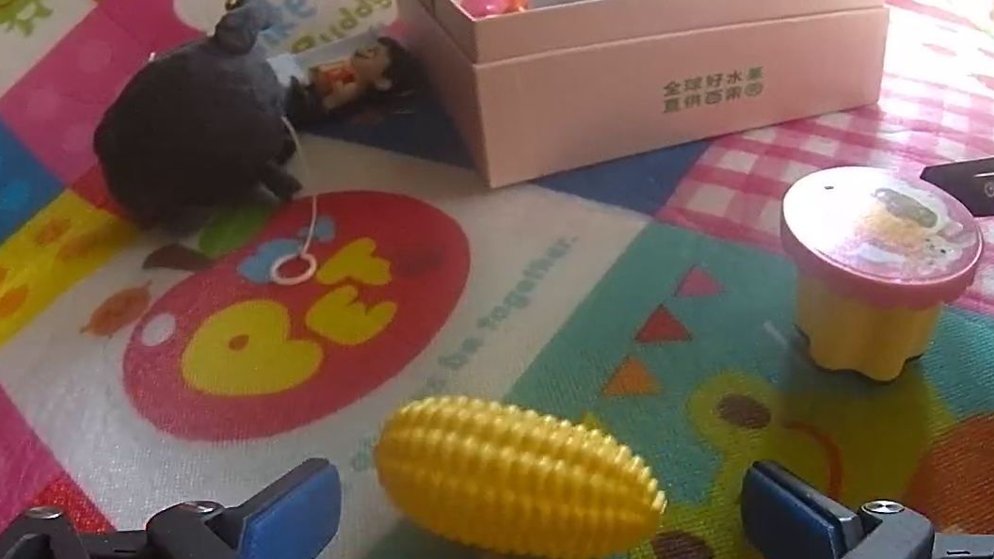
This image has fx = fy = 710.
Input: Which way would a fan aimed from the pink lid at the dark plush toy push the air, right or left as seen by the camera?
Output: left
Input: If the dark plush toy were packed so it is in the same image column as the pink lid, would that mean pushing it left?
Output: no
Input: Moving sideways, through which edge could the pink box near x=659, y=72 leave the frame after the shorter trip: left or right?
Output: right
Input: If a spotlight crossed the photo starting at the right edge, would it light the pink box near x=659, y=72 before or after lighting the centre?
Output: before
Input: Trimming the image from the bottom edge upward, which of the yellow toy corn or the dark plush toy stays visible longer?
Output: the dark plush toy
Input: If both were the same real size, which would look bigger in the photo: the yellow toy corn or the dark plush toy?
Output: the yellow toy corn
